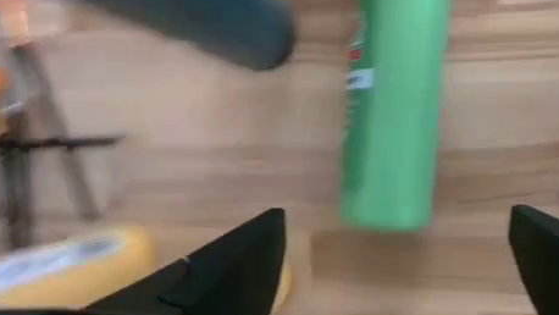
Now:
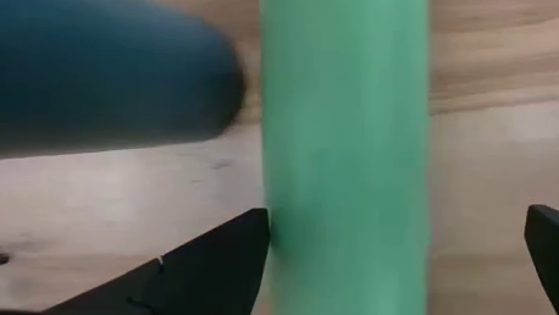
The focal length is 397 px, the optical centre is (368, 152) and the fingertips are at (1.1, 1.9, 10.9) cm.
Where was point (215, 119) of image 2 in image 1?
[277, 54]
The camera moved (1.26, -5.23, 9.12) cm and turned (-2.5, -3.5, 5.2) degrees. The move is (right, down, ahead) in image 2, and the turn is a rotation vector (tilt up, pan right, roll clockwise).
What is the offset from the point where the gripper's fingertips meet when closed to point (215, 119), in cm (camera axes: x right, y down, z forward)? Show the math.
In image 1: (277, 54)
Lens distortion: small
Corrected for the turn = (277, 54) rotated by (2.5, 3.5, -5.2) degrees = (292, 44)
Shift in x = 292 - 215 = 77 px
Pixels from centre = 292 - 368 = -76 px
Depth = (focal length * move right - pixels from centre * move ahead) / shift = (397 * 1.26 - (-76) * 9.12) / 77 = (500.22 - (-693.12)) / 77 = 1193.34 / 77 = 15.5 cm
Right of the camera = (x - centre x) * depth / focal length = (215 - 368) * 15.5 / 397 = -6.0 cm
Down from the camera = (y - centre y) * depth / focal length = (119 - 152) * 15.5 / 397 = -1.3 cm
Offset = (right, down, depth) - fingertips = (-6.0, -1.3, 15.5) - (1.1, 1.9, 10.9) = (-7.1, -3.2, 4.6) cm
Between the fingers? no
